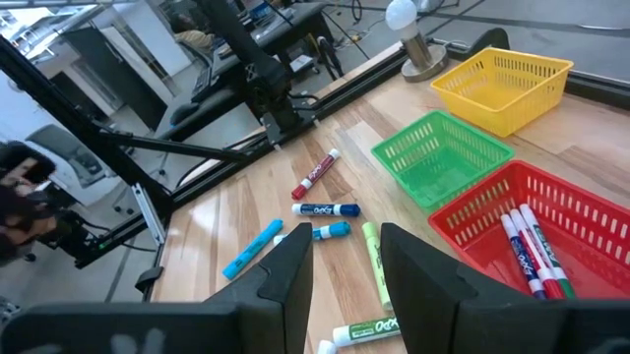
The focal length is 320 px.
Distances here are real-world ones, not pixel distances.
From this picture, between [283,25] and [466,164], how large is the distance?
0.945 meters

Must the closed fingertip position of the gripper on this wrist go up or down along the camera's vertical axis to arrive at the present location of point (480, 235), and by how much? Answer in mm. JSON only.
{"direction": "down", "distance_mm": 42}

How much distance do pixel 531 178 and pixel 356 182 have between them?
251 mm

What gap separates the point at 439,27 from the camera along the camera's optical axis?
3.059 m

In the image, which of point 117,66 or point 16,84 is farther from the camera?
point 117,66

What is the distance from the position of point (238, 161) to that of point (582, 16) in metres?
2.531

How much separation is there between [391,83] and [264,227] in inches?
16.89

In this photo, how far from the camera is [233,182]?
731mm

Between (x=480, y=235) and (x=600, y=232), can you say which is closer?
(x=600, y=232)

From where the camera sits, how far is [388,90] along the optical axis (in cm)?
69.5

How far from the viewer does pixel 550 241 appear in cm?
30.3

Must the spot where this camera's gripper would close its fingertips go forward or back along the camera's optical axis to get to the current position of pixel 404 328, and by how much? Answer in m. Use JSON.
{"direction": "back", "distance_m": 0.024}

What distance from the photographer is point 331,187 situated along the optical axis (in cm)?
53.8

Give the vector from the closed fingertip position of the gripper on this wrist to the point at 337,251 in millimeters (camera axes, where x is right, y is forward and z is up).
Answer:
(18, 319, -79)

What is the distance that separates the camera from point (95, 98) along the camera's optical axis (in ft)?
12.055

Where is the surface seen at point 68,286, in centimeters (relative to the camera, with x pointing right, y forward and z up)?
(-209.4, 267.2, -91.4)

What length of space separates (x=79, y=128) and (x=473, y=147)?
710 mm

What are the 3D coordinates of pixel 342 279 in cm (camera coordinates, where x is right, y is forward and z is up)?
(3.2, 38.9, -12.3)

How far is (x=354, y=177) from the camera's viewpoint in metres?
0.527

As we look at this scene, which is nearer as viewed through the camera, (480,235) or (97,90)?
(480,235)

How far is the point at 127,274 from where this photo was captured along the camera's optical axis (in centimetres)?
235.1

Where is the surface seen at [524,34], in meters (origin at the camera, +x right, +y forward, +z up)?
(1.482, 2.247, 1.024)

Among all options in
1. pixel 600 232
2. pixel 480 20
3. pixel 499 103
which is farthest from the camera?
pixel 480 20

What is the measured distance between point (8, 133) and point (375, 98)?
13.167 ft

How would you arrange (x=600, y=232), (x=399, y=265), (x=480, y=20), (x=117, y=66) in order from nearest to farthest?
(x=399, y=265) < (x=600, y=232) < (x=480, y=20) < (x=117, y=66)

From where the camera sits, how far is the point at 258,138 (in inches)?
31.31

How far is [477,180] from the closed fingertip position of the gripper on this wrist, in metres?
0.271
